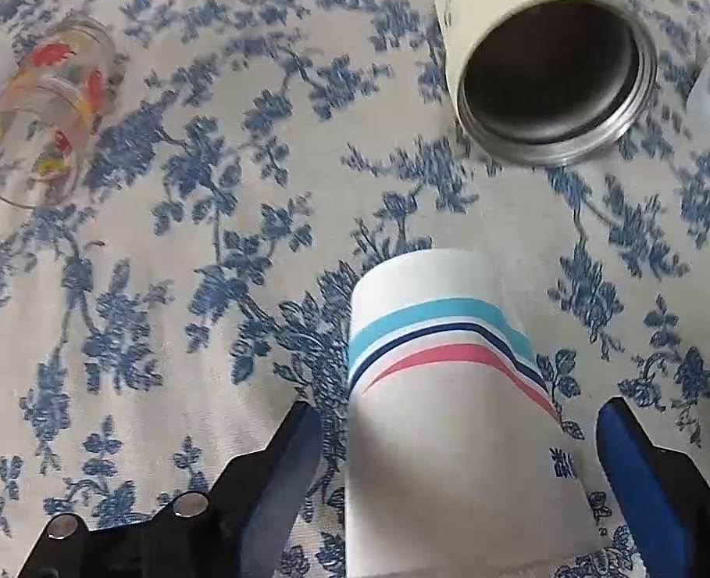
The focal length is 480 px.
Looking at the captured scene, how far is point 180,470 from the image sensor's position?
15.6 centimetres

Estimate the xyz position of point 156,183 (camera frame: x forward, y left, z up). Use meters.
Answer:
(0.218, 0.099, 0.050)

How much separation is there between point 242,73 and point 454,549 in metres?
0.259

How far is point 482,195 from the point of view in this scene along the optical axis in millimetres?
204

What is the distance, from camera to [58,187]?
22.3 cm

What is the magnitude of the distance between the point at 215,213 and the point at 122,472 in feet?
0.376

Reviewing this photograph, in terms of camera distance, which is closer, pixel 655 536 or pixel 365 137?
pixel 655 536

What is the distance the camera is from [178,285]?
0.628 feet

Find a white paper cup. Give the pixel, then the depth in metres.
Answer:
(454,425), 0.098 metres

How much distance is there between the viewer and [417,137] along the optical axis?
22.2cm

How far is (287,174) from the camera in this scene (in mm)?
215

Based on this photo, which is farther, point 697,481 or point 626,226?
point 626,226

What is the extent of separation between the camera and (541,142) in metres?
0.211

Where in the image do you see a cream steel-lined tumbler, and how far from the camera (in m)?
(533, 58), 0.203 m

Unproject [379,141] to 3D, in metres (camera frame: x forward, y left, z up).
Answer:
(0.222, -0.010, 0.070)

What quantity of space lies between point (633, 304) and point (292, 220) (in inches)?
5.84

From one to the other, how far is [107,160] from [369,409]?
0.205m

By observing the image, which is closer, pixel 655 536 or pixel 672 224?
pixel 655 536

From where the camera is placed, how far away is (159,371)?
0.571ft

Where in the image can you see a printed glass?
[48, 113]
